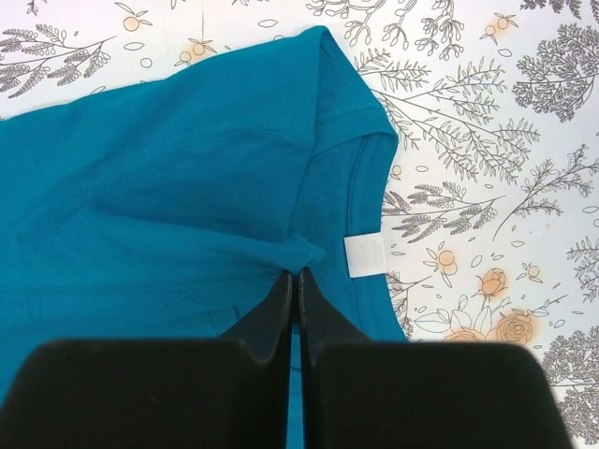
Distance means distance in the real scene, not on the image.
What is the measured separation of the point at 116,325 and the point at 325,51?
0.206 metres

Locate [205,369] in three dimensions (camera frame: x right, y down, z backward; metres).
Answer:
(-0.008, 0.012, -0.032)

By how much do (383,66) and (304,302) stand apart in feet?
0.582

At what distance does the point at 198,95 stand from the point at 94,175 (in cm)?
7.5

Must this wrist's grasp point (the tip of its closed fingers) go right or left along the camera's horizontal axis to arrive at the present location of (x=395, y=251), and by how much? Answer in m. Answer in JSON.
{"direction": "right", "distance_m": 0.064}

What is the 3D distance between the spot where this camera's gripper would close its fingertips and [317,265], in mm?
80

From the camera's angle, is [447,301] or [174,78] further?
[447,301]

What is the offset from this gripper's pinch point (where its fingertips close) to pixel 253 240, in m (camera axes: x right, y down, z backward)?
(-0.026, -0.012, -0.070)

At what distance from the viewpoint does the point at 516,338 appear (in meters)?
0.254

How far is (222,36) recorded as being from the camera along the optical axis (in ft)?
0.706

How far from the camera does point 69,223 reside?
0.211m

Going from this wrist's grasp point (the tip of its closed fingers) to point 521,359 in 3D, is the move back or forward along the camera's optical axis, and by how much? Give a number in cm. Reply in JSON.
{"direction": "back", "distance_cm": 11.6}

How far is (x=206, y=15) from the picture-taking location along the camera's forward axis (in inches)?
8.39

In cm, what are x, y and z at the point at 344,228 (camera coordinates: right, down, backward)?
(2.8, 0.0, -22.8)

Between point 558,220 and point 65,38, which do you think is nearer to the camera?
point 65,38

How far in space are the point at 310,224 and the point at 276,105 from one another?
2.87 inches

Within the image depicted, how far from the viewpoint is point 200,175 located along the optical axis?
0.700ft

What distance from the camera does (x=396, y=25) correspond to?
0.731 feet

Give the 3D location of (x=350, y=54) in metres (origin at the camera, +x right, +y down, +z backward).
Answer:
(0.031, -0.106, -0.223)

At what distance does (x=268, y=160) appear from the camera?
0.712 ft

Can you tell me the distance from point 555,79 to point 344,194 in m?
0.158

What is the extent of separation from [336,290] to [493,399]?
0.658 feet

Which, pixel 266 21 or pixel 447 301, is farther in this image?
pixel 447 301

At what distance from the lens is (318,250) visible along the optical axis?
0.746 feet

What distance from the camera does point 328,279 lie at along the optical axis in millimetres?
228
